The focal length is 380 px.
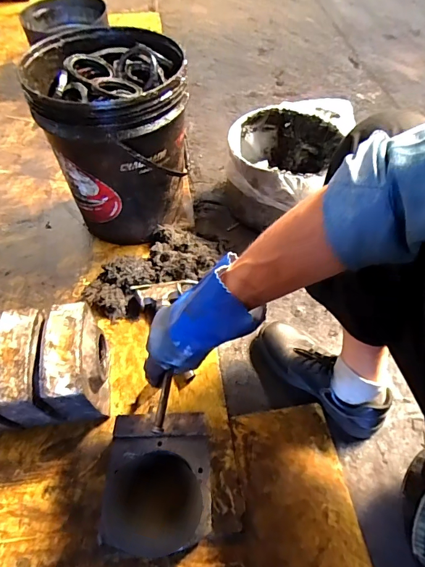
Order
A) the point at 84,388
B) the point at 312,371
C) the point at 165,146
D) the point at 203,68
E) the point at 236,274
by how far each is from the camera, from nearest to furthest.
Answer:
the point at 236,274 < the point at 84,388 < the point at 312,371 < the point at 165,146 < the point at 203,68

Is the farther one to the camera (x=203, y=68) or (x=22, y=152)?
(x=203, y=68)

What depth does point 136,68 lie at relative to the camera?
0.83 metres

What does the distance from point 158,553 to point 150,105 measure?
73.4cm

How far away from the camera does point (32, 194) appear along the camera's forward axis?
104.6 centimetres

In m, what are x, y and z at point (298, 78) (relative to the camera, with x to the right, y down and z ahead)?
(0.360, -0.858, 1.571)

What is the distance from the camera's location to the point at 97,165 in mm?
748

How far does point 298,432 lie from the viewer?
27.76 inches

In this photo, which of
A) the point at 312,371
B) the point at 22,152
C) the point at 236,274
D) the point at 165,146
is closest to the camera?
the point at 236,274

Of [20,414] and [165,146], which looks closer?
[20,414]

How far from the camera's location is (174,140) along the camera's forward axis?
0.79 meters

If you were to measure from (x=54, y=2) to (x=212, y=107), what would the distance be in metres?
0.78

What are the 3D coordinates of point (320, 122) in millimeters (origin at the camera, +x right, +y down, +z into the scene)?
(286, -427, 998)

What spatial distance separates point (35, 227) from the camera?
0.98 metres

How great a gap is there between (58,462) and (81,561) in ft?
0.51

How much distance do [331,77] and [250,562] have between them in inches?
65.57

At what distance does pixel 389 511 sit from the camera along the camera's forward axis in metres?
0.64

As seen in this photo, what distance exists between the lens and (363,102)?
1.44m

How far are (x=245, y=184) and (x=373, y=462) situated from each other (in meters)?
0.62

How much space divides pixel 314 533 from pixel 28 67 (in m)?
1.01

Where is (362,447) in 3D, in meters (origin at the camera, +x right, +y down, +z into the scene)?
(0.278, 0.304, 0.696)

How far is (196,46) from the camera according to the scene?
5.597 feet

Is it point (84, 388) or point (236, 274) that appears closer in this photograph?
point (236, 274)
